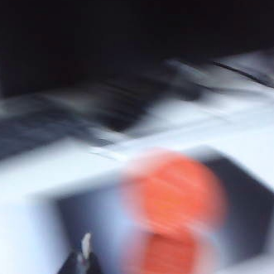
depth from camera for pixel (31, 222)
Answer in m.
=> 0.390 m.
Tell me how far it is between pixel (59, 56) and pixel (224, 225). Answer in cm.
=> 27.3 cm.
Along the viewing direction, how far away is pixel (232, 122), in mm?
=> 604 mm.
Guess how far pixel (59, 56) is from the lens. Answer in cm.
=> 45.9 cm.
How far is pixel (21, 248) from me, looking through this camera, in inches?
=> 14.1 in.
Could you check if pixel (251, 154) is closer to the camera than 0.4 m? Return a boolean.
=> False
